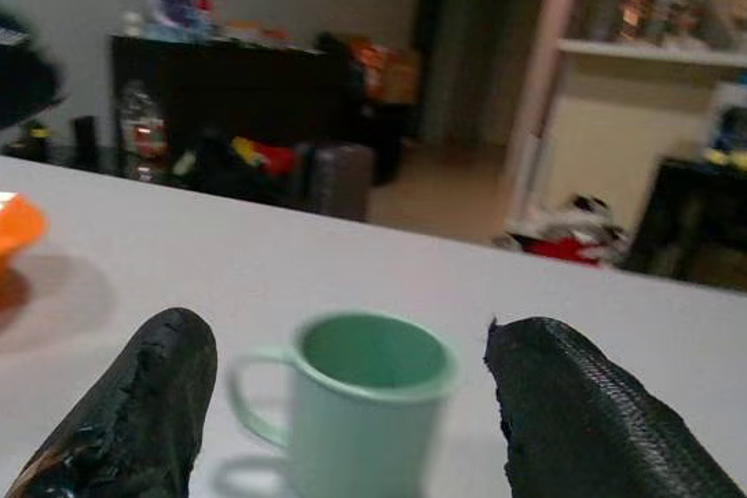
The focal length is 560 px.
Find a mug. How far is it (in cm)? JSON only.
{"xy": [374, 376], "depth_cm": 29.7}
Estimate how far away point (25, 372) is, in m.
0.352
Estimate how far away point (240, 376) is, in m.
0.353
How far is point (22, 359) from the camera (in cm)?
36.4
